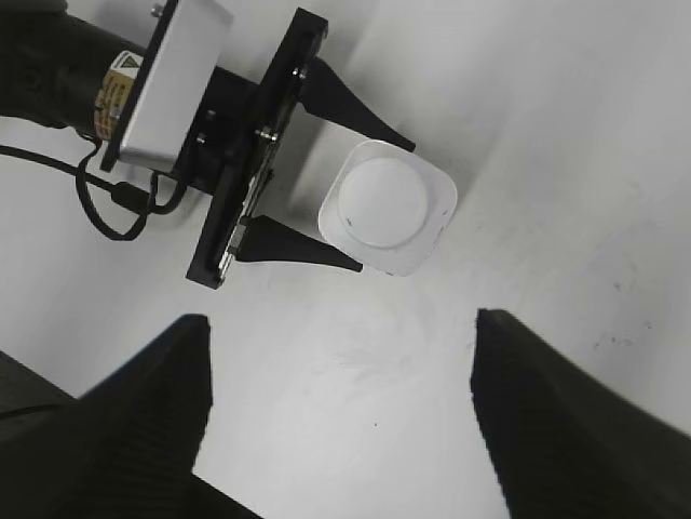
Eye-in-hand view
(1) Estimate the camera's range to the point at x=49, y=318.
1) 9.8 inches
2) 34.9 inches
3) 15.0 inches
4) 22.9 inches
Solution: 3) 15.0 inches
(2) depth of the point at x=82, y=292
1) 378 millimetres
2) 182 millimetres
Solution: 1) 378 millimetres
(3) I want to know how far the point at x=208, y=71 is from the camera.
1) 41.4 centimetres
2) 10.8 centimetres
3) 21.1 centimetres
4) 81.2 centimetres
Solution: 3) 21.1 centimetres
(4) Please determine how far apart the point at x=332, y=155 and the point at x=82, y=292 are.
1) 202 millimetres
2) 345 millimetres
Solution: 1) 202 millimetres
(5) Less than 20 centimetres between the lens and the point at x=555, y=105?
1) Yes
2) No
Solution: 2) No
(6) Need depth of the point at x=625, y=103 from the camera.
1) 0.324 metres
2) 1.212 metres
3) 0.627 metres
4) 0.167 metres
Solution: 1) 0.324 metres
